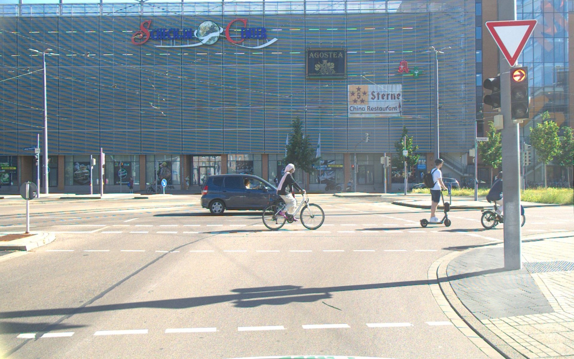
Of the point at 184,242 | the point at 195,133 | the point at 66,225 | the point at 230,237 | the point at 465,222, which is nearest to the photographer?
the point at 184,242

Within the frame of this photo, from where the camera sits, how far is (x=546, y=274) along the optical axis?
24.5ft

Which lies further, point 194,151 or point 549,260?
point 194,151

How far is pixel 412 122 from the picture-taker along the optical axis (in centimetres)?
6232

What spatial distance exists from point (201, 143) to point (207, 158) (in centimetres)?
334

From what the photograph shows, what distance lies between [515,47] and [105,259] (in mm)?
7964

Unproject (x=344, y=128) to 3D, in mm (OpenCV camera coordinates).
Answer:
(6829, -5964, 62451)

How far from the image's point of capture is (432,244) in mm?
11203

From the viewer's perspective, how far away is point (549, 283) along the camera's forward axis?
681 cm

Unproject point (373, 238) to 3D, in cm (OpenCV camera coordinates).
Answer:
(205, 149, 1209)

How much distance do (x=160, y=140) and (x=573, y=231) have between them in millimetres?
55588

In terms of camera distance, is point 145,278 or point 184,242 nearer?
point 145,278

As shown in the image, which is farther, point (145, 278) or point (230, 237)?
point (230, 237)

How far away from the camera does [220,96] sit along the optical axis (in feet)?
207

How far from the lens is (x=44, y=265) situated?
8074 mm

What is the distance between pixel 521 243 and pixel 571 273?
386cm

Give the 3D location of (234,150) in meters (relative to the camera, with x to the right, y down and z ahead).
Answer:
(-7.37, -3.27, 62.67)

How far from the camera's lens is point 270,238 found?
1181 cm

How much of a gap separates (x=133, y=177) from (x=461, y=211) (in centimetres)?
5151

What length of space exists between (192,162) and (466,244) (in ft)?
187

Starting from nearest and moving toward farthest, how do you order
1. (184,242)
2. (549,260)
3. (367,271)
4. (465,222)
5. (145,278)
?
1. (145,278)
2. (367,271)
3. (549,260)
4. (184,242)
5. (465,222)

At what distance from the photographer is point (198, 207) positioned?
18.3 m

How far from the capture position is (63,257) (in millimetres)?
8883
